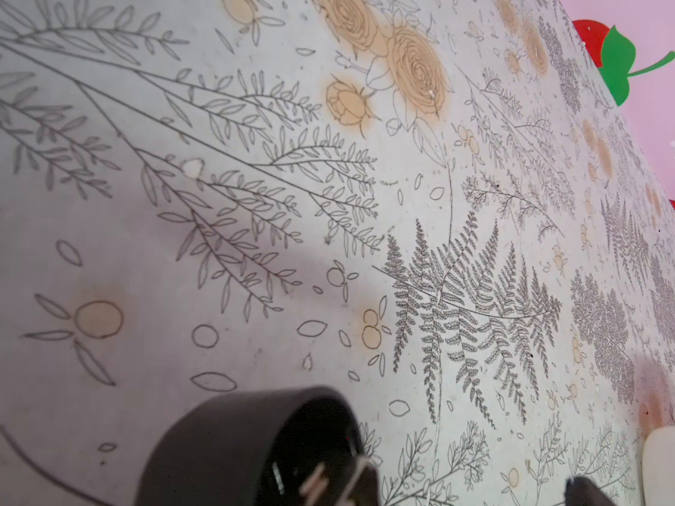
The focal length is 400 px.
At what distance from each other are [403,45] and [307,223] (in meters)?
0.108

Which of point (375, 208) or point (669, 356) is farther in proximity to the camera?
point (669, 356)

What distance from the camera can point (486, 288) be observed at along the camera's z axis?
193 millimetres

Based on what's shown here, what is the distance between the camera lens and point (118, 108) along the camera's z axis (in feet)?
0.369

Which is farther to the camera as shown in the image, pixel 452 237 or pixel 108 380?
pixel 452 237

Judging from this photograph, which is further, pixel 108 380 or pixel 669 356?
pixel 669 356

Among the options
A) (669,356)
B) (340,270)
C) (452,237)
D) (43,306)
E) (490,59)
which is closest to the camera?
(43,306)

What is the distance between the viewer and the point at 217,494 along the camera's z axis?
0.068 m

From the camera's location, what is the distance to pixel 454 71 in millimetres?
215

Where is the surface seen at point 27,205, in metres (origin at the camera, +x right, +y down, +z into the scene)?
(-0.063, -0.009, 0.098)

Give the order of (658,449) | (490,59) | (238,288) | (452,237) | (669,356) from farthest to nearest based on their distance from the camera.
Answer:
(669,356), (658,449), (490,59), (452,237), (238,288)

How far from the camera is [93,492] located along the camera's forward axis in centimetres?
9.3

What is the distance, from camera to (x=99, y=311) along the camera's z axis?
10.0cm

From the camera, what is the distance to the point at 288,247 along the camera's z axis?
0.431 ft

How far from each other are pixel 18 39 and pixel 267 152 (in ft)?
0.189

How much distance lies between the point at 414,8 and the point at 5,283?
0.637ft

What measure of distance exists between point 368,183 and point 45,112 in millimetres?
93

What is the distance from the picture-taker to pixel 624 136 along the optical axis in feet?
1.437

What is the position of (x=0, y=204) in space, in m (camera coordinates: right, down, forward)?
(-0.066, -0.009, 0.096)

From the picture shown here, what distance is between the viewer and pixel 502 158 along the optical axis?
230 mm

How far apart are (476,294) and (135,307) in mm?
141

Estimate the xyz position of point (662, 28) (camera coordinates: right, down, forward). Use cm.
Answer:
(36.2, -23.5, 39.4)

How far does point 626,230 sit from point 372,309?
0.367 m
